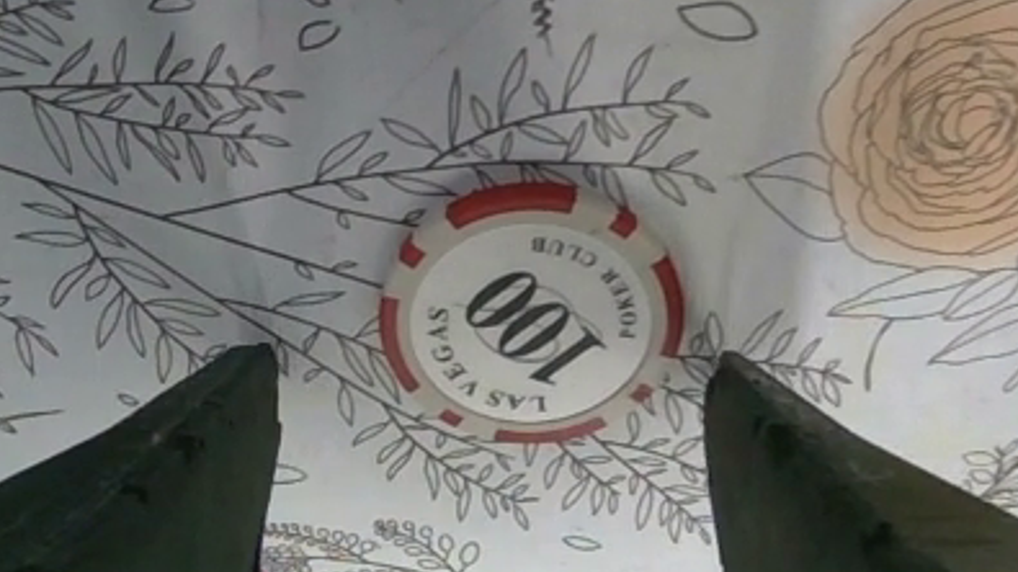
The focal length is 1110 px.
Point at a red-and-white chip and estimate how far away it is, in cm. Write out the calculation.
Pixel: (537, 297)
Edges: (397, 260), (661, 363)
Span in pixels = √((661 − 397)² + (363 − 260)²) = 283 px
Real span ≈ 3.9 cm
Distance from the camera = focal length × real span / span in pixels = 1110 × 3.9 / 283 = 15.3 cm
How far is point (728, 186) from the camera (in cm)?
13.9
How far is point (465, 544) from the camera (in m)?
0.17
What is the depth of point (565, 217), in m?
0.14
